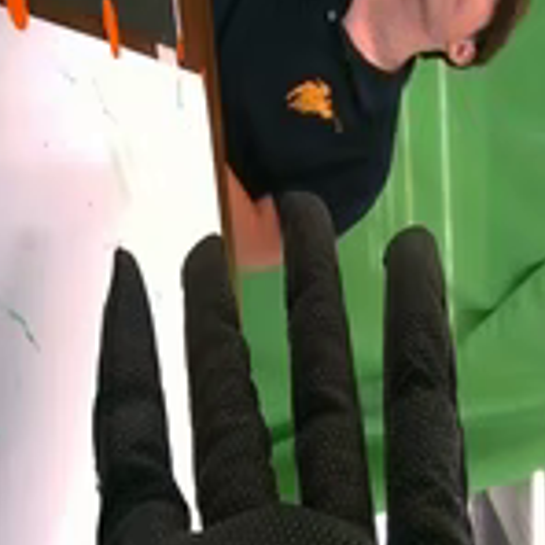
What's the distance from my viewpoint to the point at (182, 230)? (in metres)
0.339
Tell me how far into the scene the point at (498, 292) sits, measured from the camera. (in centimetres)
137.9
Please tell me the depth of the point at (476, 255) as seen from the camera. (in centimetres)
136.2
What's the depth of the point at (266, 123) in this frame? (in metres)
0.704
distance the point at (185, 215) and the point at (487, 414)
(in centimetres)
140.4
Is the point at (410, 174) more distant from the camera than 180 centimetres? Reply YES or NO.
NO.
